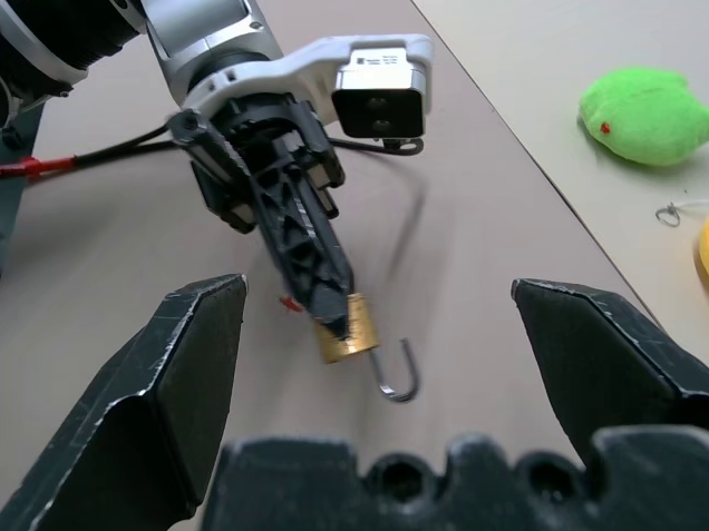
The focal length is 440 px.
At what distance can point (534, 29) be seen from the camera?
1.589ft

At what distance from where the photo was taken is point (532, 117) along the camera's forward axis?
381 mm

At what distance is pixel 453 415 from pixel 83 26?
0.901 ft

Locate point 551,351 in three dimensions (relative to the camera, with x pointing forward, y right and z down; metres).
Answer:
(0.090, 0.040, 0.018)

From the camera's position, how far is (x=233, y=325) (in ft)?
0.311

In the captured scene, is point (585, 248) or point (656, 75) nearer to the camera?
point (585, 248)

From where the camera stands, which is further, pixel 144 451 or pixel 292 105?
pixel 292 105

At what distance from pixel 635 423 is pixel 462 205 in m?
0.261

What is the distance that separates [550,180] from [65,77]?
0.328m

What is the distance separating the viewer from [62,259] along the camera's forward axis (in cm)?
26.9

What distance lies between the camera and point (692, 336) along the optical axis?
25.9 cm

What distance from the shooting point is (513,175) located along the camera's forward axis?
337 millimetres

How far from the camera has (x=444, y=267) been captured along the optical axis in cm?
28.3

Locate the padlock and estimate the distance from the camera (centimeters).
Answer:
(361, 334), 16.2 centimeters

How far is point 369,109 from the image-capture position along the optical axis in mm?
190

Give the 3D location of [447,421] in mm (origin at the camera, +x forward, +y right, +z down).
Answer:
(224, 47, 79)

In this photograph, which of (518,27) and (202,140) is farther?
(518,27)

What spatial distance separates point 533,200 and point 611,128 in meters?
0.088
